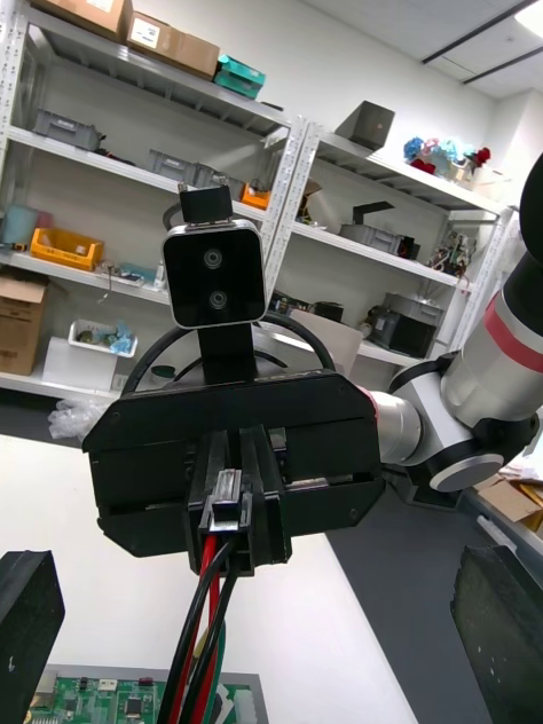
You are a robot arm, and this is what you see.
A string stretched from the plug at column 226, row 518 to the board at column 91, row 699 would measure 0.3 m.
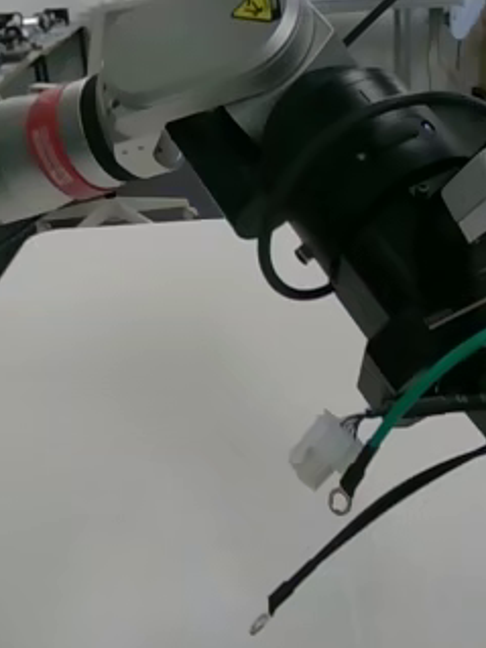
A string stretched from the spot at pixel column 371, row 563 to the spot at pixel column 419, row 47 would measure 4.6 m.
